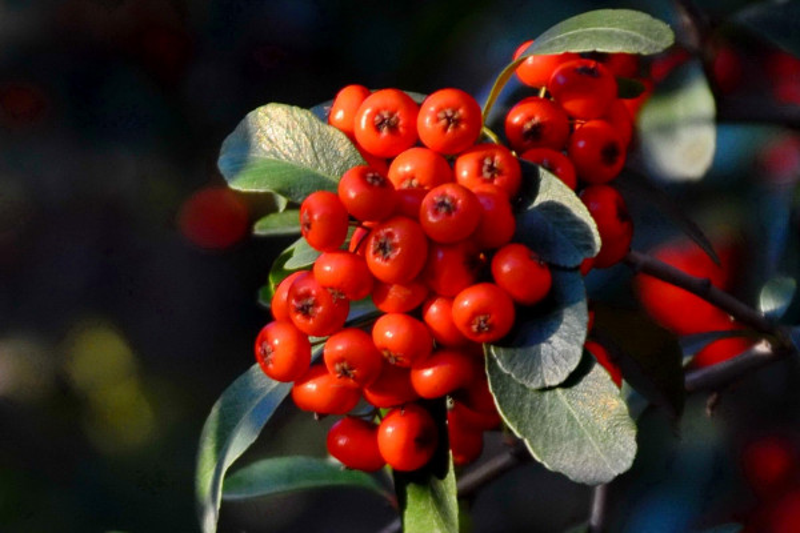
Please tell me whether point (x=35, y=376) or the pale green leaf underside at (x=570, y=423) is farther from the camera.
Point (x=35, y=376).

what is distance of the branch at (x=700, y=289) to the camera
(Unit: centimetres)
18.2 cm.

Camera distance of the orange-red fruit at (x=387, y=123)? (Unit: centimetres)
16.4 cm.

